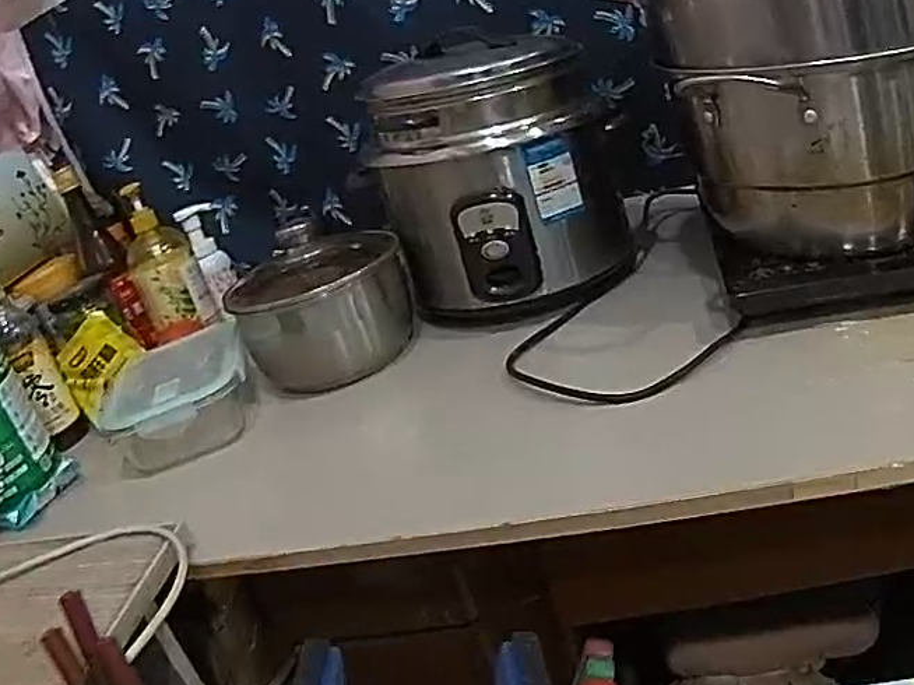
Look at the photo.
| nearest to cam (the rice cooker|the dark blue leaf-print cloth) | The rice cooker |
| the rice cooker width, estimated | 23 cm |
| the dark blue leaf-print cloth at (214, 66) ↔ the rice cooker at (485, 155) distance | 50 cm |
